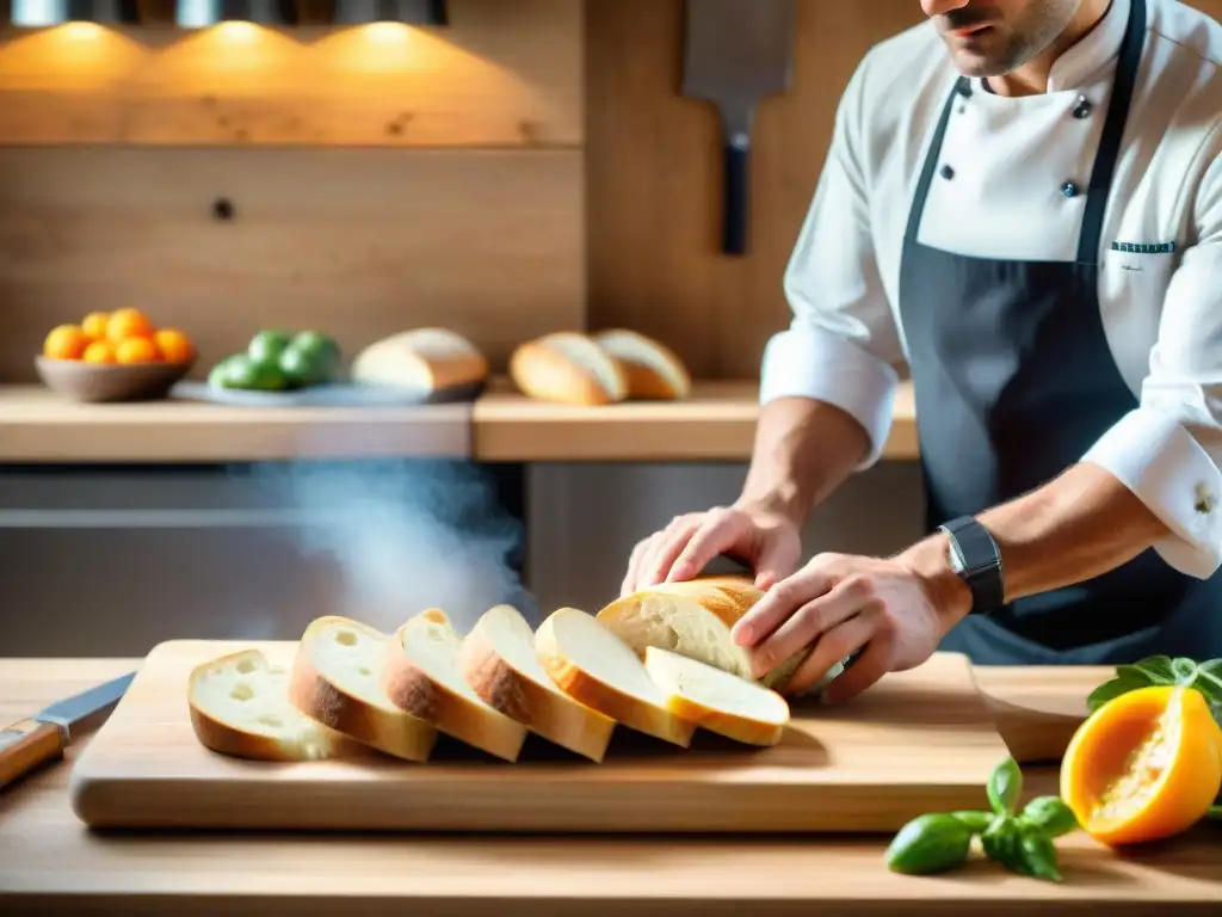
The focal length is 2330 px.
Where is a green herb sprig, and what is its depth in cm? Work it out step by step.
Position in the image: (991, 829)
Edges: (888, 849), (1077, 819)
Span in pixels = sqrt((1077 - 888)^2 + (849 - 819)^2) = 191 px
Real span: about 11.3 cm
Depth = focal length * real span / span in pixels = 2330 * 11.3 / 191 = 137.8 cm
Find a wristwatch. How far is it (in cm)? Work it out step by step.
Position in the image: (976, 562)
Edges: (960, 517), (994, 610)
Span in pixels = sqrt((994 - 960)^2 + (610 - 517)^2) = 99 px
Real span: about 7.1 cm
Depth = focal length * real span / span in pixels = 2330 * 7.1 / 99 = 167.1 cm
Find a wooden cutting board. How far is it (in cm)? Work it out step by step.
Position in the image: (555, 787)
Edges: (79, 773), (1003, 758)
Span in pixels = sqrt((1003 - 79)^2 + (773 - 758)^2) = 924 px
Real span: about 57.7 cm
Depth = focal length * real span / span in pixels = 2330 * 57.7 / 924 = 145.5 cm
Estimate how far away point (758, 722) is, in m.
1.488
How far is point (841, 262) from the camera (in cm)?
212.5
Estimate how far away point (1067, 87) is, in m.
1.940
